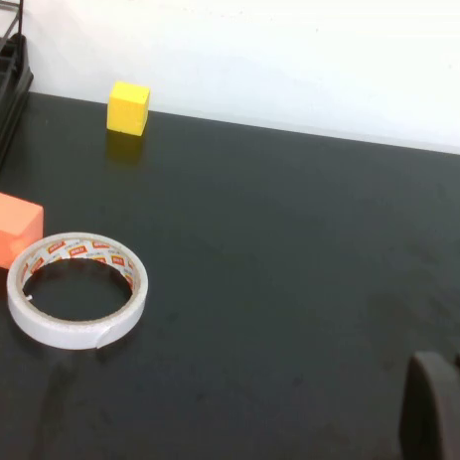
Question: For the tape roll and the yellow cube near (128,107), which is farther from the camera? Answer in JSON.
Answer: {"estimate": "yellow cube"}

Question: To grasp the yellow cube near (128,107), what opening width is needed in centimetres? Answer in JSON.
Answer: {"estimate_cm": 3.9}

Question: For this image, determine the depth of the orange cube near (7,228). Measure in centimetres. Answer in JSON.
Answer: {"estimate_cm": 41.8}

